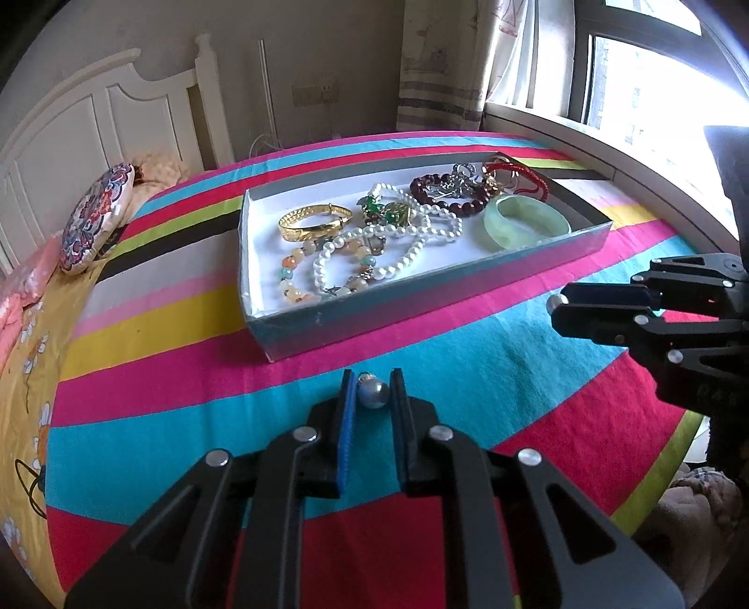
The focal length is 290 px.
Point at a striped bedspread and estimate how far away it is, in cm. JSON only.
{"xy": [468, 375], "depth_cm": 13.5}
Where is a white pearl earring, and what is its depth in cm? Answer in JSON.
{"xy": [554, 301], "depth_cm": 13.2}
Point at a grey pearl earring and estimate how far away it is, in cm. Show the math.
Position in the image: (373, 395)
Edges: (373, 374), (373, 409)
Size in the image = 409 - 374 = 35 px
Physical size ≈ 1.6 cm
Depth = focal length · physical size / size in the image = 290 · 1.6 / 35 = 13.3 cm
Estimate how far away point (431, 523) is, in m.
0.089
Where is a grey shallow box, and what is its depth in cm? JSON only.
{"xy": [422, 309], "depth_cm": 15.7}
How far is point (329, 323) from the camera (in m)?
0.135
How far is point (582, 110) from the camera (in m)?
0.621
